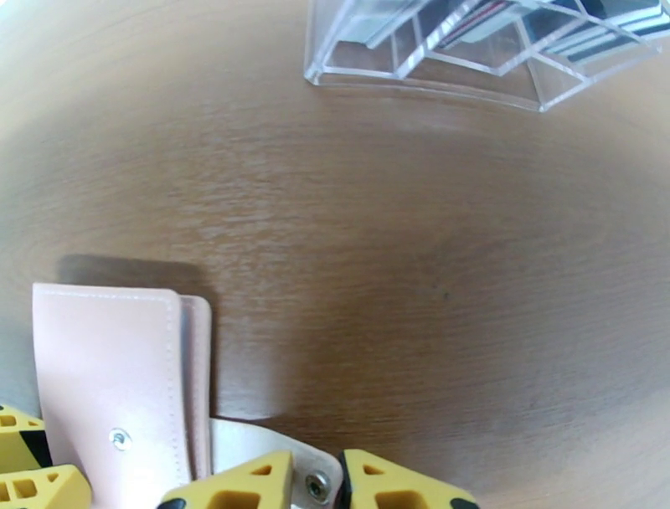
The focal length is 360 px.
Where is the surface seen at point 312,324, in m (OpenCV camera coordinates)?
(-0.005, 0.015, 0.111)

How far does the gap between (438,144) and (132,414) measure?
0.140m

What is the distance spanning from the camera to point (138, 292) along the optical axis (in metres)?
0.102

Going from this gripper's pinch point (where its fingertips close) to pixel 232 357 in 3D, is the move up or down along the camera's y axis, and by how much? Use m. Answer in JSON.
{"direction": "up", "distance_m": 0.023}

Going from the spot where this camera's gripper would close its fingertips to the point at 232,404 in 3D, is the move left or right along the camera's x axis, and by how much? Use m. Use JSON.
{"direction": "left", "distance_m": 0.035}

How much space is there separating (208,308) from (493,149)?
0.374 feet

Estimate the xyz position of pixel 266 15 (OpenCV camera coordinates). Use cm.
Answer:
(-2.7, -11.3, 11.7)

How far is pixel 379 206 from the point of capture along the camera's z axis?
0.112 metres

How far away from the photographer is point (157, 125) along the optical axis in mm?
117

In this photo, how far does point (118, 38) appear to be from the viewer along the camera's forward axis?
122 mm

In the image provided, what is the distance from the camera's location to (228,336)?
0.368 ft

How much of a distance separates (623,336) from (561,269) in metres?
0.048

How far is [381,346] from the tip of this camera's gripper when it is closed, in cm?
3.7

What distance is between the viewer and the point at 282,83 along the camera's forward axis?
0.115 m

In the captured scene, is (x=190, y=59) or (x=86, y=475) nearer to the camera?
(x=86, y=475)

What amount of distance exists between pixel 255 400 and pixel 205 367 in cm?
2.0

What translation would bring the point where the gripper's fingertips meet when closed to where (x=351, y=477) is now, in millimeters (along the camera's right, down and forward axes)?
(3, -3, -17)

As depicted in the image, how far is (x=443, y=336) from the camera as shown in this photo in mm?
109

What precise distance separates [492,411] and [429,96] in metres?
0.114

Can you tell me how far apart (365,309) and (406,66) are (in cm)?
8.3

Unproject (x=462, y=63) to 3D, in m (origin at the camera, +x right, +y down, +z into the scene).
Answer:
(0.050, -0.081, 0.107)

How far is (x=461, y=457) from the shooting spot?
0.106m

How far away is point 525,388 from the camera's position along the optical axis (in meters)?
0.106
